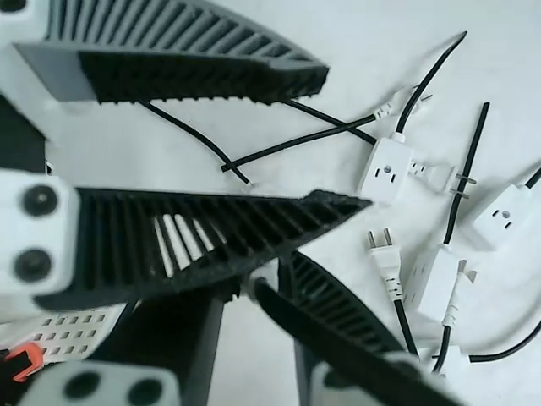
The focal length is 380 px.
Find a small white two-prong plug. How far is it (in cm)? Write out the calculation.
Location: (385, 255)
Edges: (378, 268), (400, 258)
Apparent span = sqrt((400 - 378)^2 + (268 - 258)^2) = 24 px
Real span: about 1.7 cm
Distance from the camera = focal length * real span / apparent span = 380 * 1.7 / 24 = 26.9 cm
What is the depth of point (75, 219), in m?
0.069
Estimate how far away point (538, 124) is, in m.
0.315
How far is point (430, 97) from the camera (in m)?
0.321
